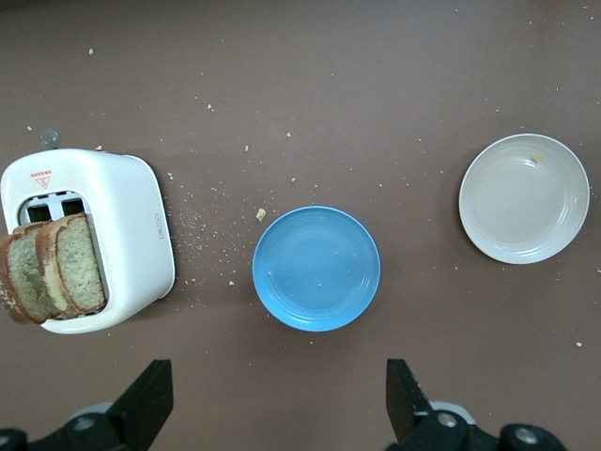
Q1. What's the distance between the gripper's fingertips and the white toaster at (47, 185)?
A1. Approx. 0.400 metres

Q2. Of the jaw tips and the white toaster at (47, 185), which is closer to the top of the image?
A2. The white toaster at (47, 185)

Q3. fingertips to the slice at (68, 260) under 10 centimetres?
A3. No

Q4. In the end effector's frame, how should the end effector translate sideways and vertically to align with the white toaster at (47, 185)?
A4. Left by 0.287 metres and up by 0.091 metres

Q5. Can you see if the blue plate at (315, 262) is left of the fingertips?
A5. No

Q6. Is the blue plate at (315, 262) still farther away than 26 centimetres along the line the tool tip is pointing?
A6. Yes

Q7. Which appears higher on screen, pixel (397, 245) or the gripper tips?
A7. Pixel (397, 245)

